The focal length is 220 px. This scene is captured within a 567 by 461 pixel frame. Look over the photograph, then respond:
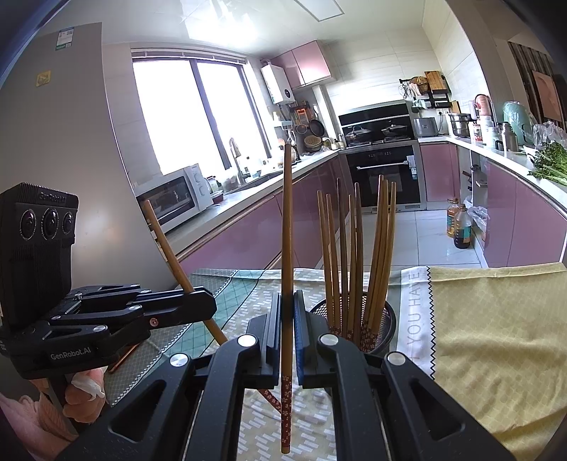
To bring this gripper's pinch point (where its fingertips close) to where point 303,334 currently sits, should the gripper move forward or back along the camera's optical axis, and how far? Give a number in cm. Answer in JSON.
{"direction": "back", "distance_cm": 4.6}

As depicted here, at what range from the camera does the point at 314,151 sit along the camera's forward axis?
2575 millimetres

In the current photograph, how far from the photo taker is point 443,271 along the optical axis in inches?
11.29

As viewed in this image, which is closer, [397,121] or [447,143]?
[447,143]

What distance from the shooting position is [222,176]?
1.57 metres

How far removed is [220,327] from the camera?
0.37m

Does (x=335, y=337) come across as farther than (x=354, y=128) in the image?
No

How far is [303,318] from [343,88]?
117.30 inches

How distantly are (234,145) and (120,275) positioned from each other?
1234mm

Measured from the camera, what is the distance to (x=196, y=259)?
0.77 metres

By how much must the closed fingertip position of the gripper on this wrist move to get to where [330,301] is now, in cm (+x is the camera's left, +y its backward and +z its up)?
(-4.5, -8.4, -2.0)

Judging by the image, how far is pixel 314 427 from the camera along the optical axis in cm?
17.0

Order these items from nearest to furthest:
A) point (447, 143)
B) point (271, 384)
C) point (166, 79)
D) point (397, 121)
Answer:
point (271, 384)
point (166, 79)
point (447, 143)
point (397, 121)

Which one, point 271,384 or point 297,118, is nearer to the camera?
point 271,384

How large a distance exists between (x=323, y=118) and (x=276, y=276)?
270.5cm

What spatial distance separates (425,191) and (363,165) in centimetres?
73.3

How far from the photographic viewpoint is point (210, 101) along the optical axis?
5.268 feet

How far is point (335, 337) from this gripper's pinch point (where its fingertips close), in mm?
54

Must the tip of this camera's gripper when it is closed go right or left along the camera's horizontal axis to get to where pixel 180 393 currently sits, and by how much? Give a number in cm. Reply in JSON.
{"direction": "left", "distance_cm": 3.4}

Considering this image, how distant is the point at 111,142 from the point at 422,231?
7.174 ft

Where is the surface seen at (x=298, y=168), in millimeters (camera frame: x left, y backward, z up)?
(-102, -1516, 557)

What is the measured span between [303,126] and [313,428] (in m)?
2.88

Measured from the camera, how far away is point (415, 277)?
30.9 centimetres

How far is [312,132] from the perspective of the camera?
2.53 m

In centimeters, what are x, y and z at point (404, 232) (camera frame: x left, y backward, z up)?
(-110.6, -179.8, 12.1)

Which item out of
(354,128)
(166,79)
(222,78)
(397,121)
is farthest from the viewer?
(354,128)

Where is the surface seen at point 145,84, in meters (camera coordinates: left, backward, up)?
(1.051, -1.034, 1.212)
